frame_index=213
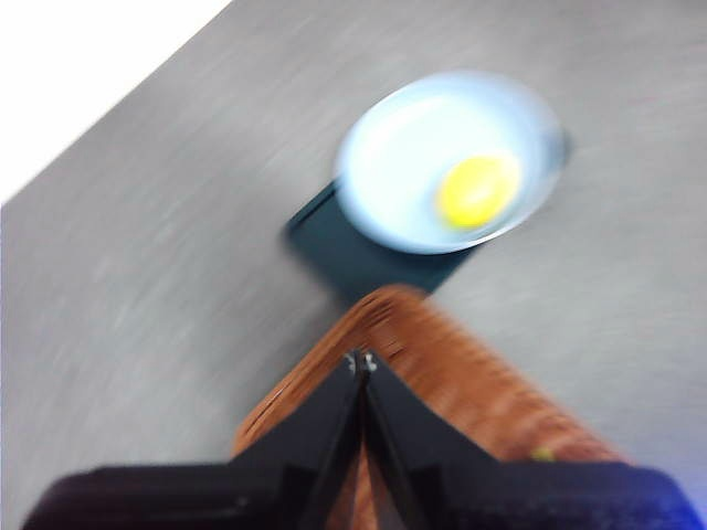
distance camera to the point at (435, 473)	57 mm
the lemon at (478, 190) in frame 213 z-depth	449 mm
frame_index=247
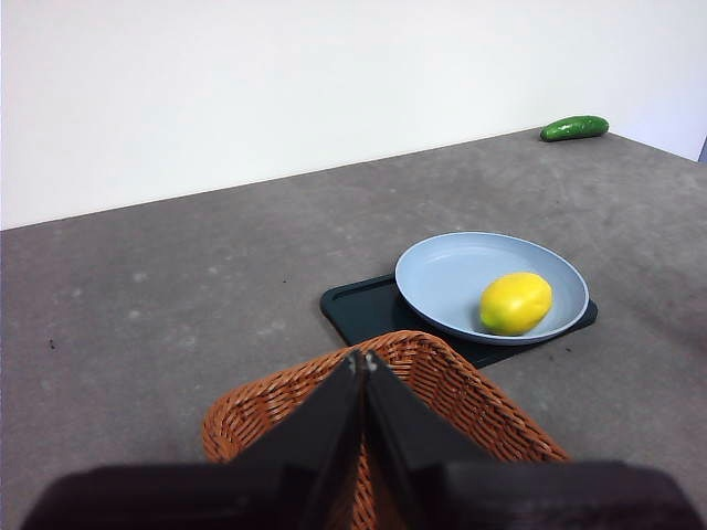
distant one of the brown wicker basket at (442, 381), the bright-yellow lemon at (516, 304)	the bright-yellow lemon
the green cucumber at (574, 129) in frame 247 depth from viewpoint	1014 mm
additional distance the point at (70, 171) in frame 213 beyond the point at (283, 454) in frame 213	575 mm
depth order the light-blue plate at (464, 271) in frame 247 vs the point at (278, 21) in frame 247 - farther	the point at (278, 21) in frame 247
